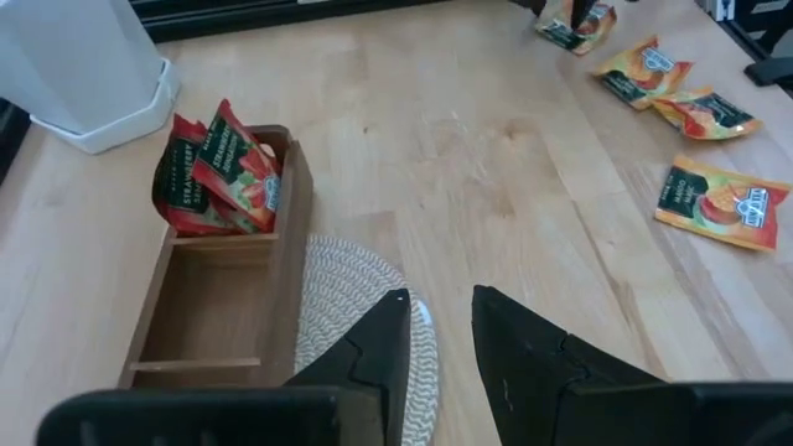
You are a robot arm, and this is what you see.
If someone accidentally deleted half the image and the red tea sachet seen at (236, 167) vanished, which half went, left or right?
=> left
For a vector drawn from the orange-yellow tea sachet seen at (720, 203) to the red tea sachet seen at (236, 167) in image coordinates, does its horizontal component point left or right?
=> left
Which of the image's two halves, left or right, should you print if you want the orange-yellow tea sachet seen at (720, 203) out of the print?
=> left
